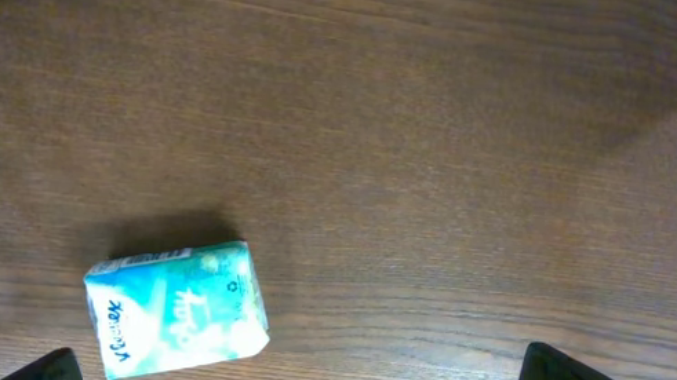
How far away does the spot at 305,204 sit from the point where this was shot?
22.6 cm

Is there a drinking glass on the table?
No, there is no drinking glass in view.

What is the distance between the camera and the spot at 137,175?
21.3 cm

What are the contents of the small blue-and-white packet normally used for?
Wiping or blowing your nose

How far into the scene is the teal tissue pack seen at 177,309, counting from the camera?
19.1 cm

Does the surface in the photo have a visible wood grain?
Yes, it does.

